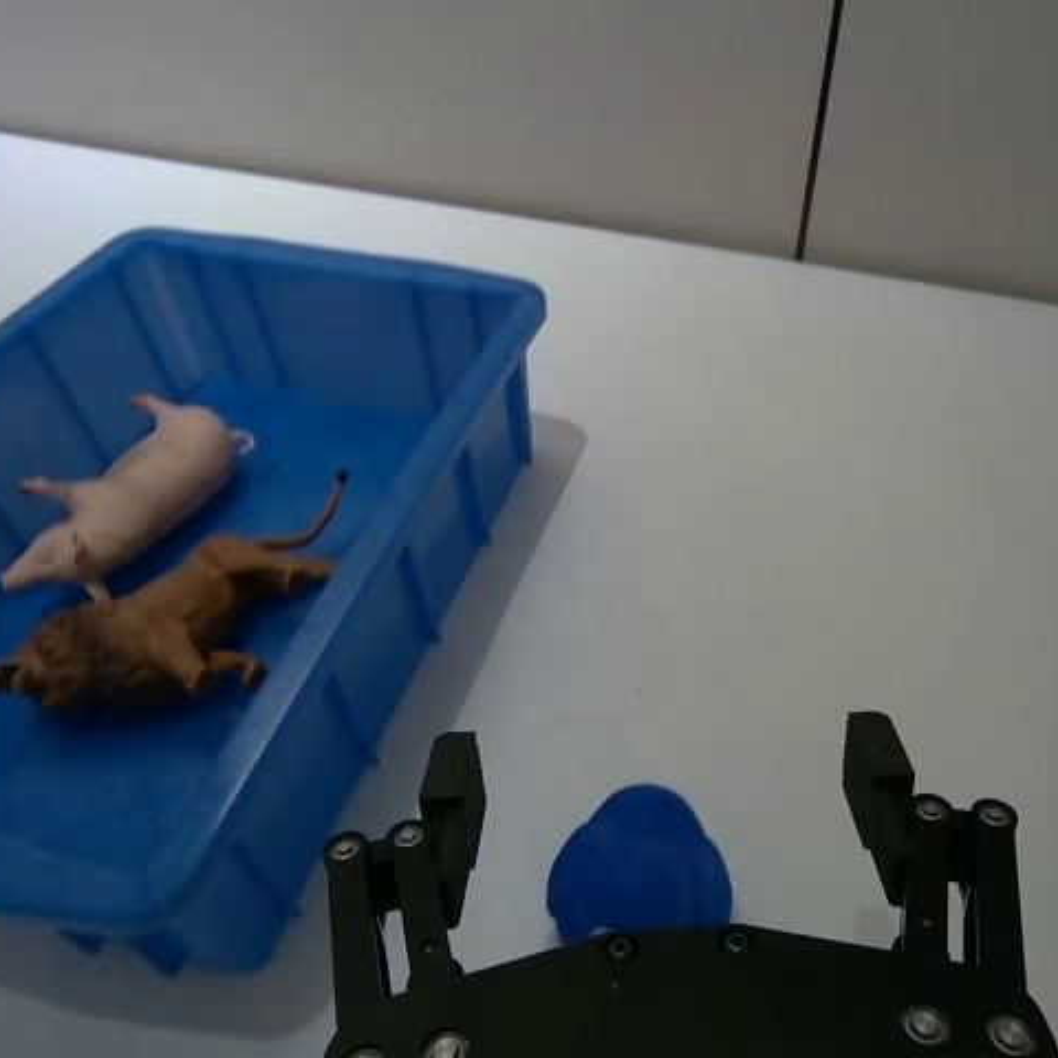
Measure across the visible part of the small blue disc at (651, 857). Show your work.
Actual size ≈ 4.3 cm
Opposite edges: (551, 870), (717, 850)
Size in pixels = √((717 - 551)² + (870 - 850)²) = 167 px
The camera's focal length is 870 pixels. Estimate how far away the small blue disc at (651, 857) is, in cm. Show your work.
Distance from the camera = focal length × actual size / size in pixels = 870 × 4.3 / 167 = 22.4 cm
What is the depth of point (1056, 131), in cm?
39.3
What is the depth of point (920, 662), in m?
0.292
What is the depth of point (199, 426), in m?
0.316
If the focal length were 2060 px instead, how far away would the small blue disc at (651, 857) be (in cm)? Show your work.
Distance from the camera = focal length × actual size / size in pixels = 2060 × 4.3 / 167 = 53.0 cm
